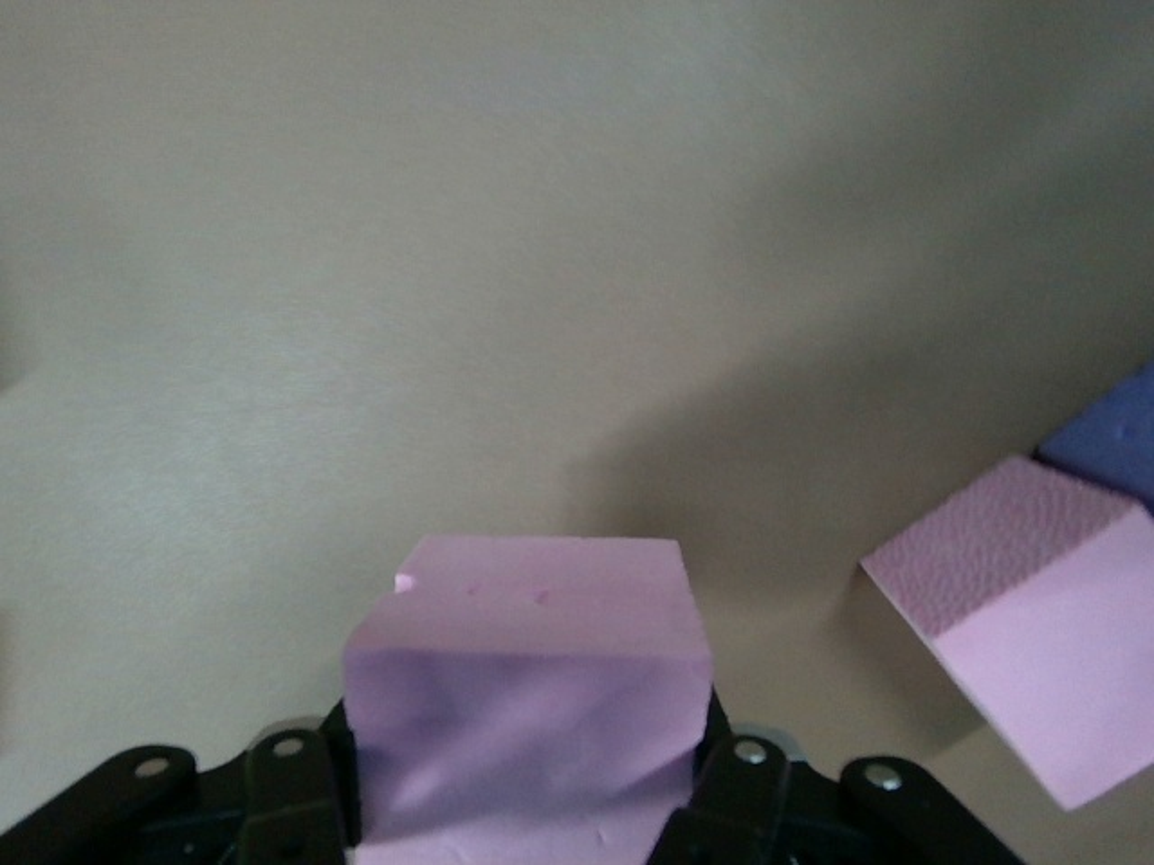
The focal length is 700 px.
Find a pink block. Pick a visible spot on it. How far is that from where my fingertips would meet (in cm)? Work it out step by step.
Where the fingertips would meet: at (538, 704), depth ≈ 16.4 cm
Pink block: at (531, 674), depth ≈ 11.7 cm
Ahead = object depth - fingertip depth = 11.7 - 16.4 = -4.7 cm
Right of the fingertips ≈ 0.2 cm
Down from the fingertips ≈ -2.3 cm
Straight-line distance = √(ahead² + right² + down²) = √((-4.7)² + 0.2² + (-2.3)²) = 5.2 cm
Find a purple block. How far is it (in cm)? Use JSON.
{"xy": [1104, 446], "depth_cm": 20.0}
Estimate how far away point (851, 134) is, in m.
0.207
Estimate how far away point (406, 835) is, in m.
0.122
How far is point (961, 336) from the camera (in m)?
0.217
